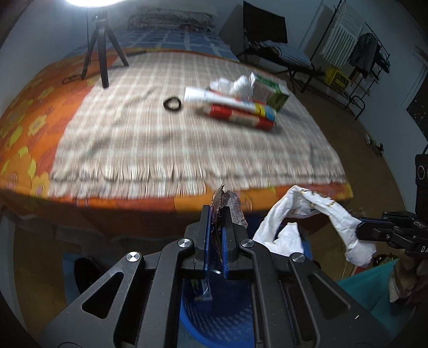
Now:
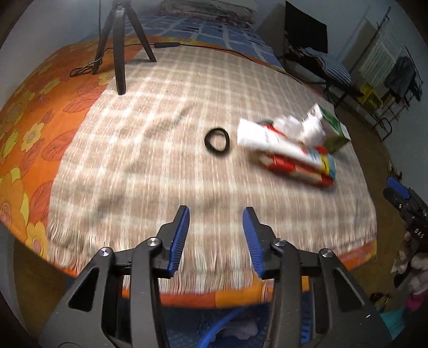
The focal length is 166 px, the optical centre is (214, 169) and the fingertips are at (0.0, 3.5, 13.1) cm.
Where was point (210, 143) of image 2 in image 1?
[167, 105]
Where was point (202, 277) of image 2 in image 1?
[163, 184]
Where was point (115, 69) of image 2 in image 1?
[101, 72]
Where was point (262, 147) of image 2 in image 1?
[201, 100]
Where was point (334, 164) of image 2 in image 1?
[273, 112]
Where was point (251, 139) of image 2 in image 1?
[193, 96]
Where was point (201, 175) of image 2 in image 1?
[161, 123]
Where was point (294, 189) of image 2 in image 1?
[235, 129]
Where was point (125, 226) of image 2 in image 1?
[110, 156]
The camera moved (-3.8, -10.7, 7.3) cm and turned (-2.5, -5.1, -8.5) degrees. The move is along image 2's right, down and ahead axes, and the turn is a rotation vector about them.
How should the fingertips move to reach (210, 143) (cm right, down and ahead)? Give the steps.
In image 1: (167, 105)
Lens distortion: too large to triangulate
Depth by eye ~ 21.4 cm
Right of the camera = (x - centre x) * depth / focal length = (210 - 214) * 21.4 / 166 = -0.5 cm
Down from the camera = (y - centre y) * depth / focal length = (143 - 169) * 21.4 / 166 = -3.4 cm
From the fingertips = (right, down, depth) - fingertips = (-0.5, -3.4, 21.4) - (0.0, 3.5, 13.1) = (-0.5, -6.9, 8.3) cm
Between the fingers? no
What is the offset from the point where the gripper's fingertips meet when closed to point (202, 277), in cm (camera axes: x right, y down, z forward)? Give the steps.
In image 1: (163, 184)
Lens distortion: too large to triangulate
Depth by eye ~ 14.0 cm
Right of the camera ~ -1.2 cm
Down from the camera ~ 10.8 cm
From the fingertips = (right, down, depth) - fingertips = (-1.2, 10.8, 14.0) - (0.0, 3.5, 13.1) = (-1.2, 7.3, 0.9) cm
Between the fingers? no
